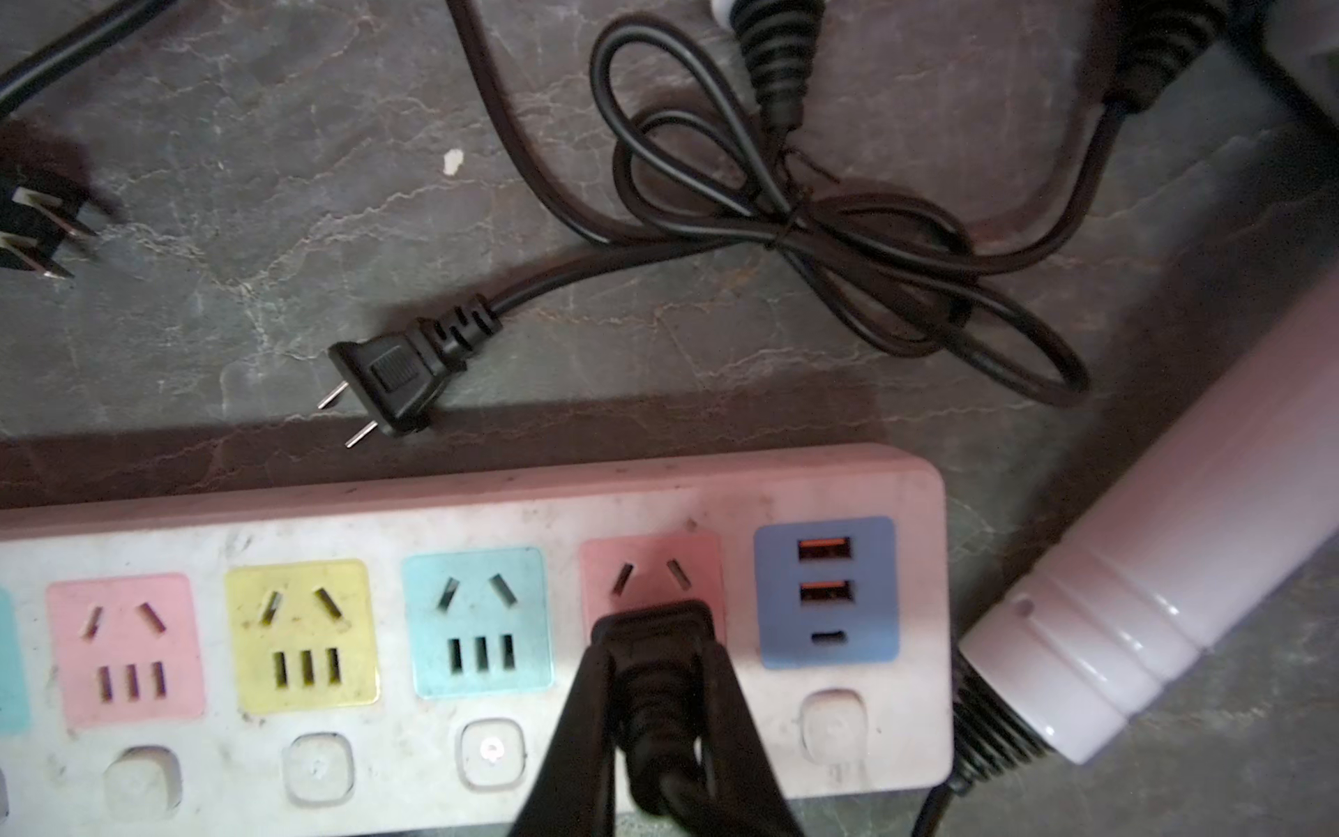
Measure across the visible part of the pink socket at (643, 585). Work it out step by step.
Real size ≈ 3.4 cm
Edges: (581, 588), (722, 583)
Apparent size = √((722 − 581)² + (588 − 583)²) = 141 px
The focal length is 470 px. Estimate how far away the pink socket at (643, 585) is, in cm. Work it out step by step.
Depth = focal length × real size / apparent size = 470 × 3.4 / 141 = 11.3 cm
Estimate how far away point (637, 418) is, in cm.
14.1
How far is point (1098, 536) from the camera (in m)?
0.126
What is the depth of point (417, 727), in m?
0.114
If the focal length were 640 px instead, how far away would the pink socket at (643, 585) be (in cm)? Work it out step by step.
Depth = focal length × real size / apparent size = 640 × 3.4 / 141 = 15.4 cm
